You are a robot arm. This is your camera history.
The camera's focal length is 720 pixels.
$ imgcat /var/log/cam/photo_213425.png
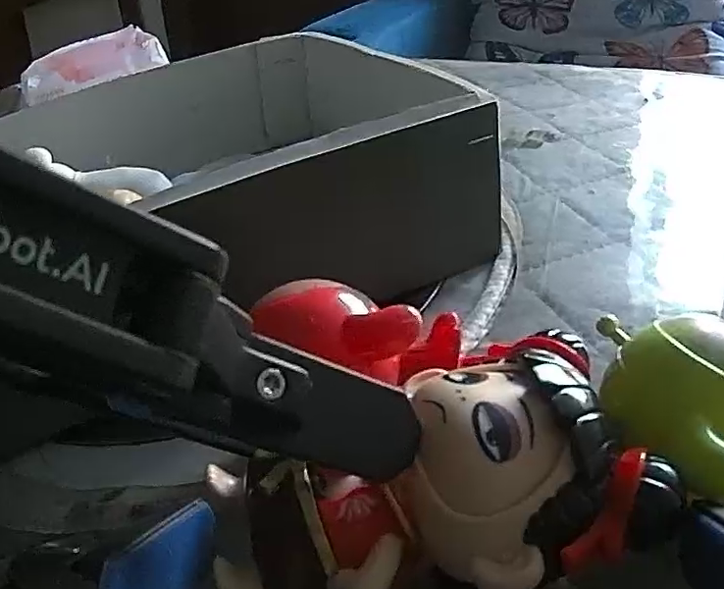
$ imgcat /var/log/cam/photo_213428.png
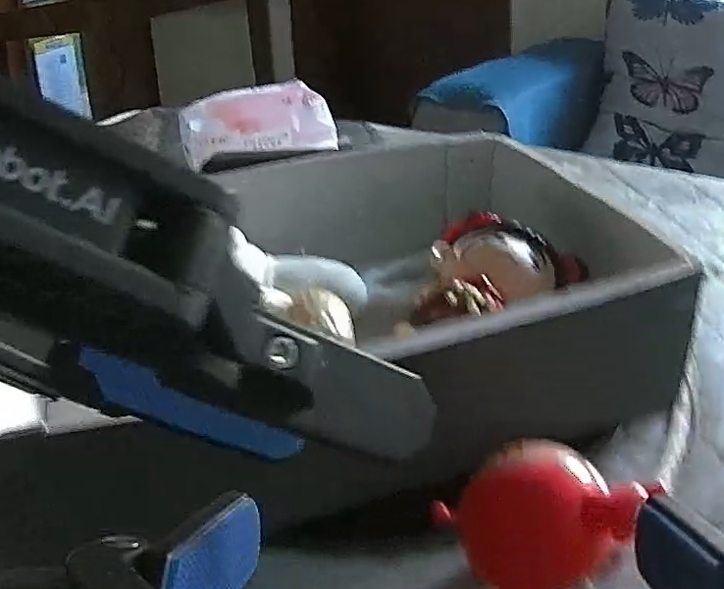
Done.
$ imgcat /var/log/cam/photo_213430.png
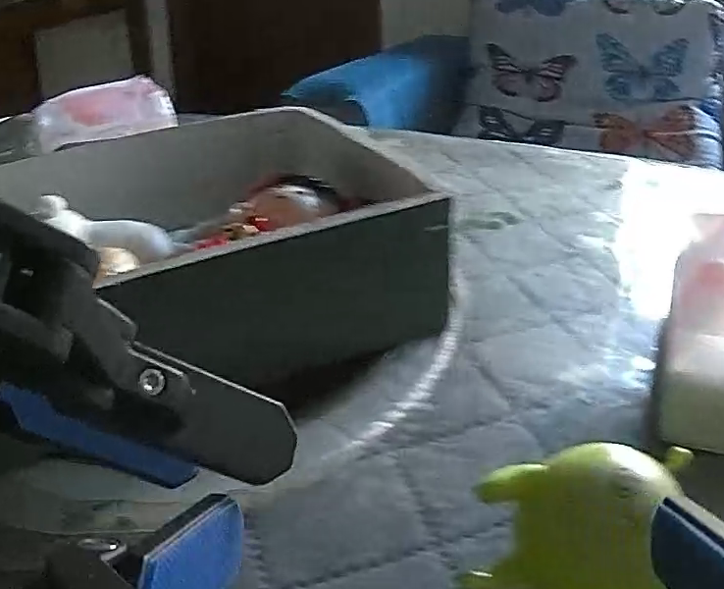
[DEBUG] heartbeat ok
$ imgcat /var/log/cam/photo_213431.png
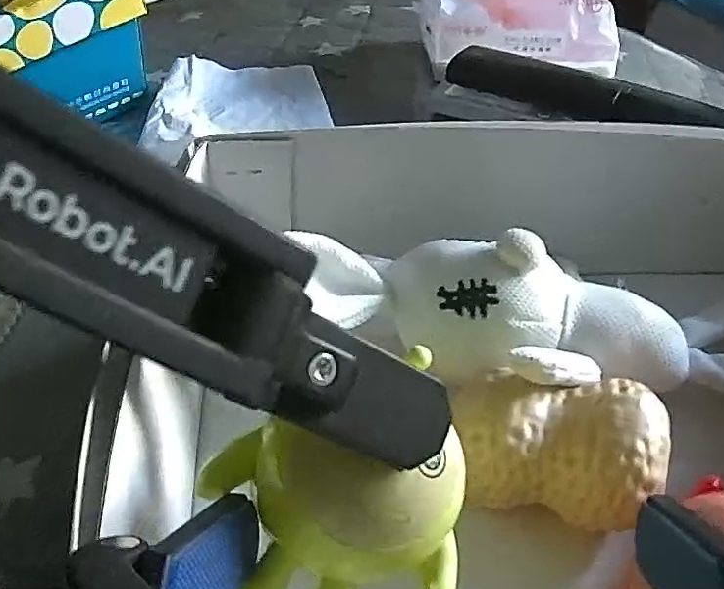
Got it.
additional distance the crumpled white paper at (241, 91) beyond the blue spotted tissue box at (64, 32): 7 cm
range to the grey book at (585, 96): 37 cm
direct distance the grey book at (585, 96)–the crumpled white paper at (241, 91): 21 cm
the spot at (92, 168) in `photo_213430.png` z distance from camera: 42 cm
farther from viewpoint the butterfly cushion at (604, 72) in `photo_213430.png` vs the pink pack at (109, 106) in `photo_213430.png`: the butterfly cushion
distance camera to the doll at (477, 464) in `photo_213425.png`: 14 cm
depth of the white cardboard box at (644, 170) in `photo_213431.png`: 27 cm
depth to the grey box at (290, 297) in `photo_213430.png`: 30 cm
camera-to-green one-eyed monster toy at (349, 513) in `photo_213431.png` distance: 14 cm
